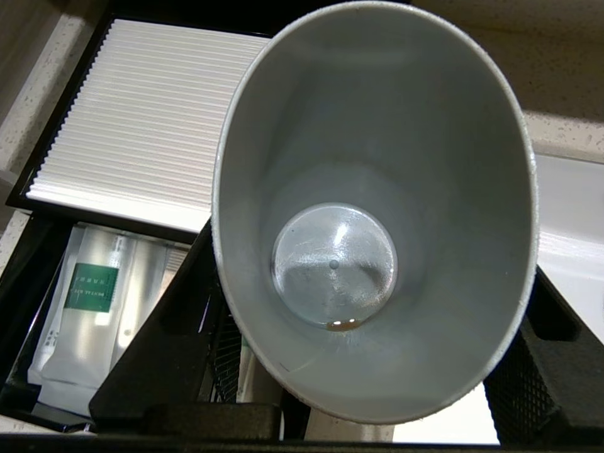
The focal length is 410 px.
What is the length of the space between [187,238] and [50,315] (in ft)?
0.358

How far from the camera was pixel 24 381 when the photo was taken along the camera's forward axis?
261 mm

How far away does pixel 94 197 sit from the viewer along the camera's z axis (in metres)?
0.249

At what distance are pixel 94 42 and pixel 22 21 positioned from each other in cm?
6.2

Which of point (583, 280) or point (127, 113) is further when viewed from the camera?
point (583, 280)

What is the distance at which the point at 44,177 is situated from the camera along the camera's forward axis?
10.12 inches

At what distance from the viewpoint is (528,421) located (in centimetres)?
8.2

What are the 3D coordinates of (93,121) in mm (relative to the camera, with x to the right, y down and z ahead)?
(-135, -68, 269)

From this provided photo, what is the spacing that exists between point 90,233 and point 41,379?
0.301ft

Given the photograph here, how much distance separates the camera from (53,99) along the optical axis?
1.038ft

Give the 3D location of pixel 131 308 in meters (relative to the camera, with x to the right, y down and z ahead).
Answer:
(-0.108, 0.052, 0.262)

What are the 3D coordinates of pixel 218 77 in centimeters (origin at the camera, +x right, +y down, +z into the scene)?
(-5.5, -9.8, 27.1)

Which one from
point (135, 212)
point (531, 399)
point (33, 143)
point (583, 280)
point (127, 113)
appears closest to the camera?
point (531, 399)

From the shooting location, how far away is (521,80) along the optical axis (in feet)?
1.066

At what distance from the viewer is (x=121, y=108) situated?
27.1 centimetres

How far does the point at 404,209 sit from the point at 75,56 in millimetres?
306

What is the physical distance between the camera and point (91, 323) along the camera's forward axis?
9.79 inches

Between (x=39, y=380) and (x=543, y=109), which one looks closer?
(x=39, y=380)

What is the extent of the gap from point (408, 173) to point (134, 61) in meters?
0.227

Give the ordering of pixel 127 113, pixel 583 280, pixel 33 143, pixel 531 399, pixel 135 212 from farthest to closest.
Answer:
pixel 583 280
pixel 33 143
pixel 127 113
pixel 135 212
pixel 531 399

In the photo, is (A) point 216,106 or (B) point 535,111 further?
(B) point 535,111

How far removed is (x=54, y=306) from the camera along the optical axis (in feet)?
0.862

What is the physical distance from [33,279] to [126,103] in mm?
136
